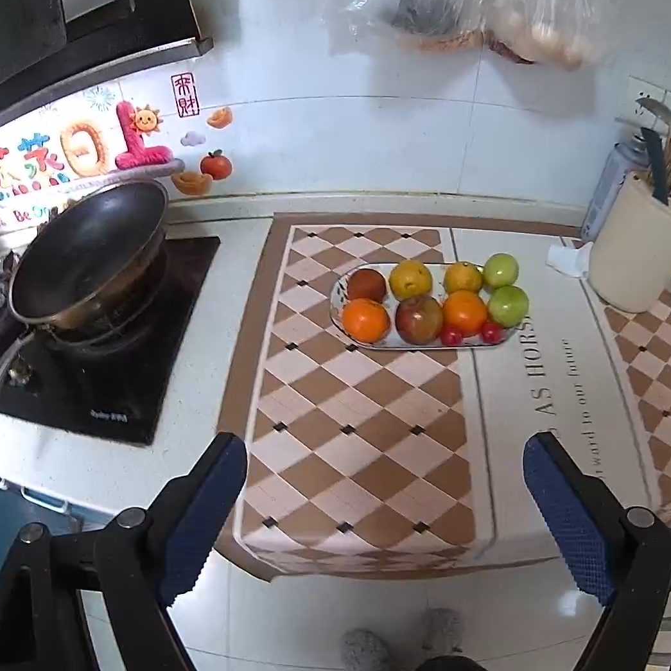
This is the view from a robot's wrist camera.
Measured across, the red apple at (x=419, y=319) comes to 6.1 cm.
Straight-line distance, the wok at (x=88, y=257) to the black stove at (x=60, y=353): 17.4 cm.
